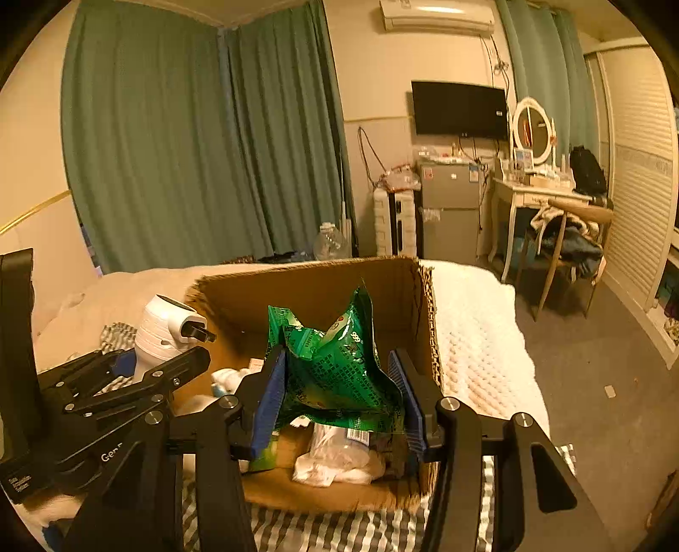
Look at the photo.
Taking the surface at (x=315, y=444) as the reference, the surface at (x=242, y=354) is farther away by 120 millimeters.
The distance from the surface at (x=391, y=177) to the surface at (x=293, y=93) is 1094 millimeters.
The surface at (x=481, y=319) has a depth from the camera of 351 millimeters.
Seen from the camera, the surface at (x=391, y=177) lies at a depth of 1514 millimeters.
From the viewpoint of this photo, the surface at (x=523, y=381) is 261 millimeters away.
Out of the surface at (x=293, y=93) and the surface at (x=289, y=217), the one further from the camera is the surface at (x=289, y=217).
The 3D distance between the surface at (x=315, y=444) and the surface at (x=242, y=354) comes to 179 millimeters.
